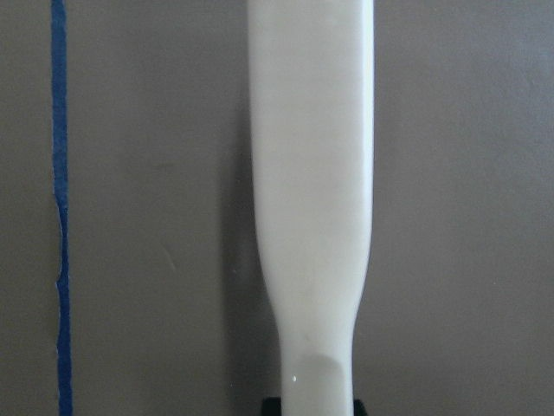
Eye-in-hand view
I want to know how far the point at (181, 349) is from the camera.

Approx. 0.303 m.

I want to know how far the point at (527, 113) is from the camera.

Approx. 0.294 m.

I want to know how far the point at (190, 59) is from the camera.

Approx. 0.273 m.

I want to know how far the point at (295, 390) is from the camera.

Approx. 0.150 m.

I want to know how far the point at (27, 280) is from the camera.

Approx. 0.287 m.

